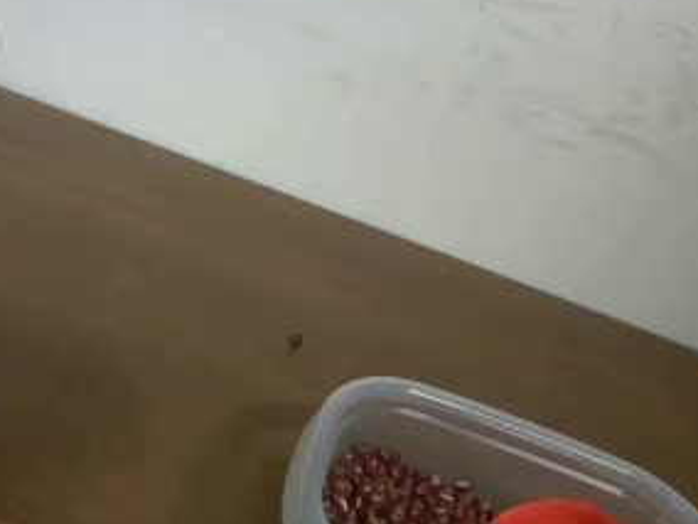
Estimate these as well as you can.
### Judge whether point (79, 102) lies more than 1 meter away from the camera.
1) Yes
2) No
2

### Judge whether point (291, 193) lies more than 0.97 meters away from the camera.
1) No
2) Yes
1

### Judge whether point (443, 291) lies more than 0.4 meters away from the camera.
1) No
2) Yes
2

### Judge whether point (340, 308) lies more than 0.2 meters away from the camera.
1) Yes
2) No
1

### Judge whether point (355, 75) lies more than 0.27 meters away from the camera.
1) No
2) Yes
2

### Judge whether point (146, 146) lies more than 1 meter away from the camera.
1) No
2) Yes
1

